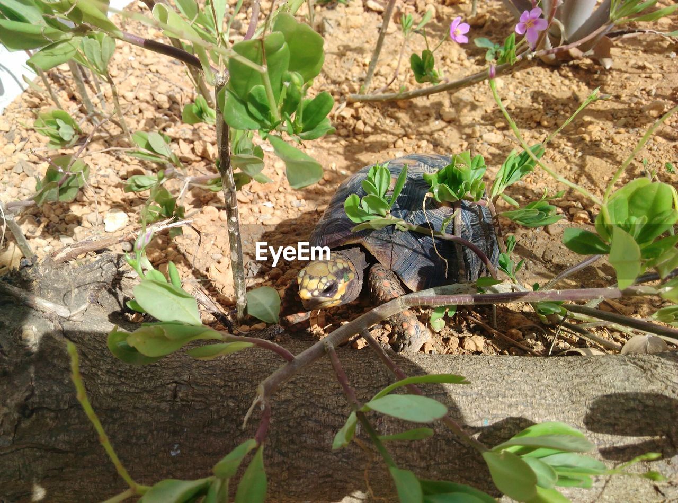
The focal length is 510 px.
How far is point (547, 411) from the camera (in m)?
0.480
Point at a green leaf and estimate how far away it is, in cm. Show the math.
Position in the image: (551, 442)
Edges: (495, 447), (594, 445)
Span in pixels = sqrt((594 - 495)^2 + (447 - 445)^2) = 99 px
Actual span ≈ 6.9 cm
Depth = focal length * actual span / span in pixels = 510 * 6.9 / 99 = 35.5 cm
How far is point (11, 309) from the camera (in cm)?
50.7
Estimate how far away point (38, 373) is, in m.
0.476
